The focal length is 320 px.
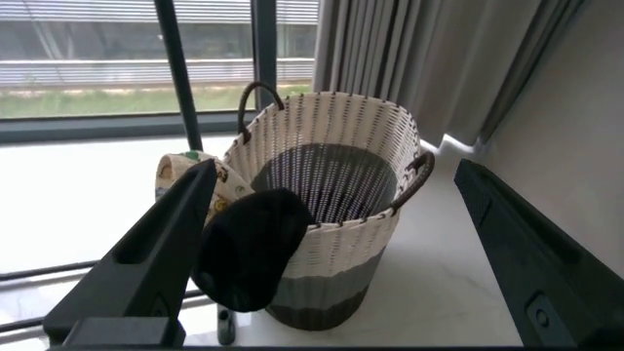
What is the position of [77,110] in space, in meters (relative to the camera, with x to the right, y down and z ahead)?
(-0.935, -0.257, 1.232)

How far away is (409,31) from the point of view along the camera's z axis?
1.002 m

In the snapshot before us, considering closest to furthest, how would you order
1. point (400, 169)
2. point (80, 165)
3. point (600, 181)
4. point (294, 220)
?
1. point (294, 220)
2. point (400, 169)
3. point (600, 181)
4. point (80, 165)

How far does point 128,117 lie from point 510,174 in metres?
1.496

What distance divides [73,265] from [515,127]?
4.858 feet

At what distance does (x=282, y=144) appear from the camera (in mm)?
750

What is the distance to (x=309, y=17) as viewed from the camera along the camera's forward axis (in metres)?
1.163

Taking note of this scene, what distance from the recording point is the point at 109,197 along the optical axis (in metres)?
1.013

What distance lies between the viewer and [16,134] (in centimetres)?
115.7

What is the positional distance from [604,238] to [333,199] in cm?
78.2

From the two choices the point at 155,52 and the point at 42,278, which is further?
the point at 155,52

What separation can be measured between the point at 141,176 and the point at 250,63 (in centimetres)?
59.0

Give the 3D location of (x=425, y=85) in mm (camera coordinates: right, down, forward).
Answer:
(413, -330, 1156)

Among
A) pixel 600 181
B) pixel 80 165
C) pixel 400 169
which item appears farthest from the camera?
pixel 80 165

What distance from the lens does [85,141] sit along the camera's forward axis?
3.953 feet

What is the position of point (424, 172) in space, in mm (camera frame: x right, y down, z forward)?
(166, -5, 470)

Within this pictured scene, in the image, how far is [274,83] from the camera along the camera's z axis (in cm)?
116.3

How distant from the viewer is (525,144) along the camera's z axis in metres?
1.125

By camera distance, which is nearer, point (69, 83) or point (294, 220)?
point (294, 220)

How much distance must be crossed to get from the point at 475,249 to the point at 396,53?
67.6 cm

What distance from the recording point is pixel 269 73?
1.133 metres

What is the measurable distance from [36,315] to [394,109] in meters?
0.983
